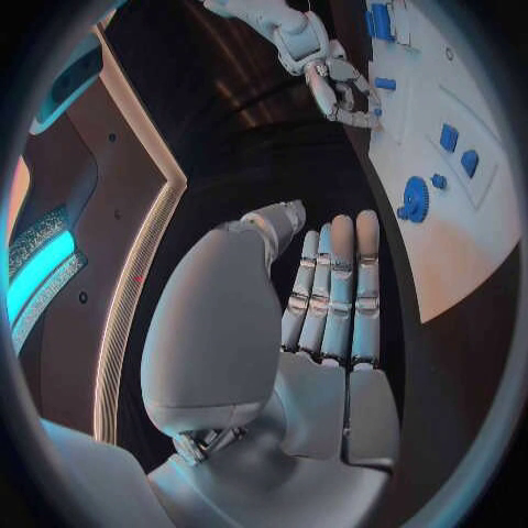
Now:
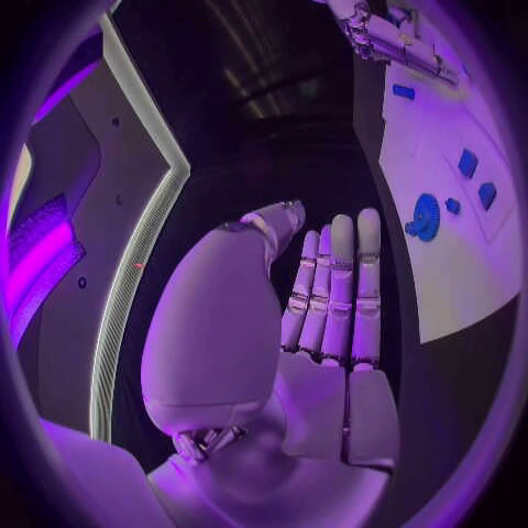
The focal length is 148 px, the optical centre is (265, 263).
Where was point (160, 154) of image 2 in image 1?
[156, 168]
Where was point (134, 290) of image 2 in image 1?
[135, 303]
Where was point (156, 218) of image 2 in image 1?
[155, 231]
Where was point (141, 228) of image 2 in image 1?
[140, 241]
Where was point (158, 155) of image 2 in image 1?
[155, 169]
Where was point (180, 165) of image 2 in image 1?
[177, 178]
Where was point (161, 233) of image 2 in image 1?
[160, 246]
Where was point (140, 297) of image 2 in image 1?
[141, 310]
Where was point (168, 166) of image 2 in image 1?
[165, 179]
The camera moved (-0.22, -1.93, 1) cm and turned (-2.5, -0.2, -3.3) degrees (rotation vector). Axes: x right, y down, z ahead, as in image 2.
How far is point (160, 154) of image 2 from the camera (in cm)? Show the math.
Same point in image 1: (156, 168)
Lens distortion: too large to triangulate
Depth ≈ 124.4 cm
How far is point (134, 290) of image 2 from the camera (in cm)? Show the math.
Same point in image 1: (135, 303)
Lens distortion: too large to triangulate
Depth ≈ 107.4 cm
